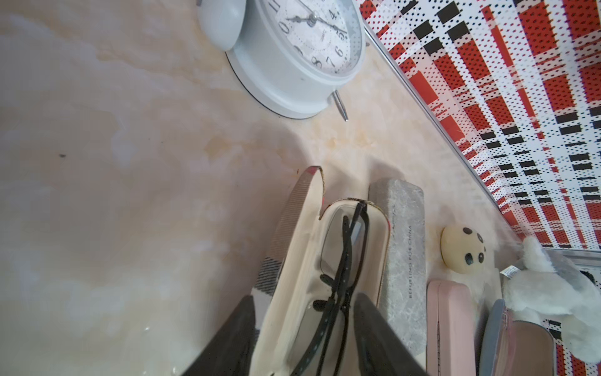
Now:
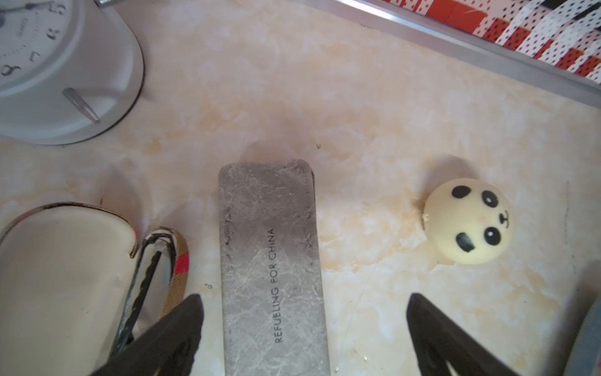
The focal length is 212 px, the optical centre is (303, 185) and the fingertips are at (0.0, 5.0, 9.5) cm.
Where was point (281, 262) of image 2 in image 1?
[413, 247]
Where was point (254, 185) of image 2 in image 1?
[404, 195]
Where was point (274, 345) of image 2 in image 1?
[408, 299]
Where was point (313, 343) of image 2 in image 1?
[422, 302]
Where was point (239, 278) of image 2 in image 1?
[397, 252]
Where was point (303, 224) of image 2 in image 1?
[421, 227]
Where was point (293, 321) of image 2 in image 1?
[416, 286]
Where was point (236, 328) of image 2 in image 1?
[395, 284]
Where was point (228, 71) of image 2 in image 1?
[371, 111]
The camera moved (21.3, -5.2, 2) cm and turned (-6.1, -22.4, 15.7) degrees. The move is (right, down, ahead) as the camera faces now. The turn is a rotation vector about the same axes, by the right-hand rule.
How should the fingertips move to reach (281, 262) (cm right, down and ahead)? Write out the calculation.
In image 1: (413, 247)
Lens distortion: small
Corrected for the turn = (413, 247) rotated by (6.1, 22.4, -15.7) degrees = (565, 185)
Shift in x = 565 - 281 = 284 px
Pixels from centre = 565 - 303 = 262 px
Depth = (focal length * move right - pixels from centre * move ahead) / shift = (212 * 21.3 - 262 * 2) / 284 = (4515.6 - 524) / 284 = 3991.6 / 284 = 14.1 cm
Right of the camera ≈ -1.4 cm
Down from the camera ≈ 4.8 cm
Offset = (right, down, depth) - fingertips = (-1.4, 4.8, 14.1) - (0.0, 5.0, 9.5) = (-1.4, -0.2, 4.6) cm
If I closed now, would that point be between the fingertips? no
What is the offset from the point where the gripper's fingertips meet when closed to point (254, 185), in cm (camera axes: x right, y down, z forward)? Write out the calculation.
In image 1: (404, 195)
Lens distortion: small
Corrected for the turn = (404, 195) rotated by (6.1, 22.4, -15.7) degrees = (533, 120)
Shift in x = 533 - 254 = 279 px
Pixels from centre = 533 - 303 = 230 px
Depth = (focal length * move right - pixels from centre * move ahead) / shift = (212 * 21.3 - 230 * 2) / 279 = (4515.6 - 460) / 279 = 4055.6 / 279 = 14.5 cm
Right of the camera = (x - centre x) * depth / focal length = (254 - 303) * 14.5 / 212 = -3.4 cm
Down from the camera = (y - centre y) * depth / focal length = (185 - 185) * 14.5 / 212 = 0.0 cm
Offset = (right, down, depth) - fingertips = (-3.4, 0.0, 14.5) - (0.0, 5.0, 9.5) = (-3.4, -5.0, 5.0) cm
If I closed now, would that point be between the fingertips? no
